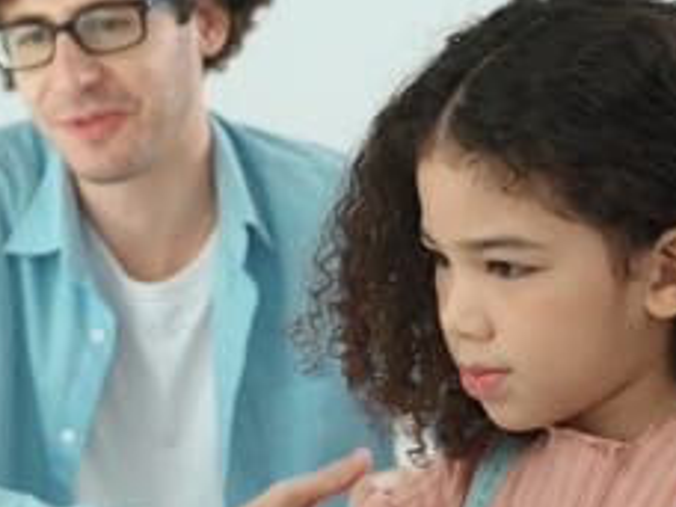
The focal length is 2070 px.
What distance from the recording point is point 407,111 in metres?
1.40

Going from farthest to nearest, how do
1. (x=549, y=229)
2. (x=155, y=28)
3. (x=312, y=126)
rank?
1. (x=312, y=126)
2. (x=155, y=28)
3. (x=549, y=229)

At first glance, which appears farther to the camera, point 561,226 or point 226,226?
point 226,226

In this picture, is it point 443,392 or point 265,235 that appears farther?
point 265,235

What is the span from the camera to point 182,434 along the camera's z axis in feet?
6.90

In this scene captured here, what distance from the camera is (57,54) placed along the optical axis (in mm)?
1997

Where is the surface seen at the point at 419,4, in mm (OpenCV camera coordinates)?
(132, -409, 3441)

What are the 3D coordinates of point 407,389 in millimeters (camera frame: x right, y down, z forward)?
(49, 97, 1479)

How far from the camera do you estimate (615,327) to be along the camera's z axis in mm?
1265

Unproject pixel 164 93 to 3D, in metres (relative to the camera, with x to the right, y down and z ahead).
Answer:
(-0.17, -0.16, 2.07)

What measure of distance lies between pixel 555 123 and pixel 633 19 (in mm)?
95

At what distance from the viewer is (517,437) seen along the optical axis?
1384mm

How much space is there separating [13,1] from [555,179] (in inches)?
37.6

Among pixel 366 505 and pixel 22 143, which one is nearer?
pixel 366 505

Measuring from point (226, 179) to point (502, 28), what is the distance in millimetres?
827

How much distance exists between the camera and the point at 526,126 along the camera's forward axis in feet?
4.14

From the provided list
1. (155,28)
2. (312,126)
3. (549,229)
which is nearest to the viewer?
(549,229)

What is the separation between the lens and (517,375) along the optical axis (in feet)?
4.12

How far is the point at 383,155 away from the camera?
1447 millimetres

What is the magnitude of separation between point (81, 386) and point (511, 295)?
90 cm

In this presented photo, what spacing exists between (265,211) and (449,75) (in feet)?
2.75

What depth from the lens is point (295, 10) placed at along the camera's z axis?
3.32 metres

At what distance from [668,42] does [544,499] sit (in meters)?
0.30
